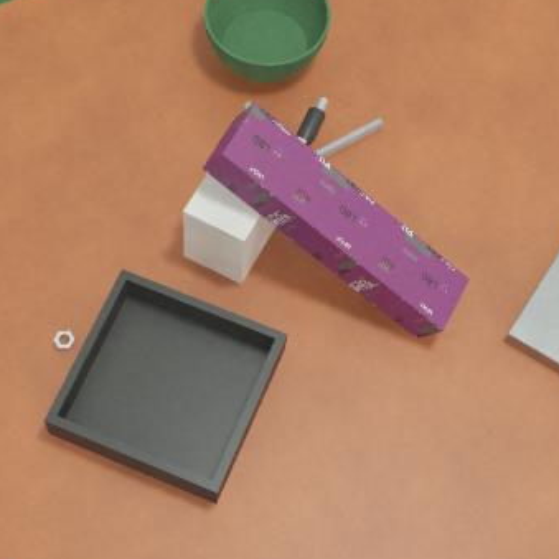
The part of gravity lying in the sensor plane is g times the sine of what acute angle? 27 degrees
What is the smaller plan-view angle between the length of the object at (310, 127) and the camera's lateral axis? 67 degrees
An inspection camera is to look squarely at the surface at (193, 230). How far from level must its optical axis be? 0 degrees
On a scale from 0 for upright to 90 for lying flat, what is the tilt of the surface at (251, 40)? 90 degrees
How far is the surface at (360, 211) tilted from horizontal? 27 degrees
